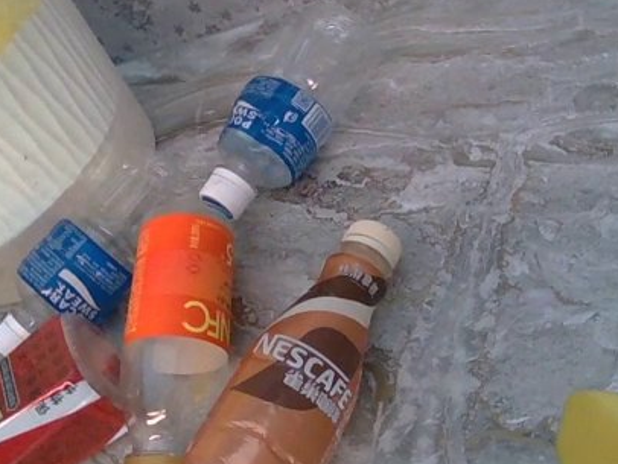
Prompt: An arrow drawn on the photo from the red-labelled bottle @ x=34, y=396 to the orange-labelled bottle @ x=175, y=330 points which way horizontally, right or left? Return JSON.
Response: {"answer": "right"}

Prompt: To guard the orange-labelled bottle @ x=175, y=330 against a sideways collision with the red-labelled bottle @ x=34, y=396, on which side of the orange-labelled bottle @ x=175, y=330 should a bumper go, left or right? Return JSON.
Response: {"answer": "left"}

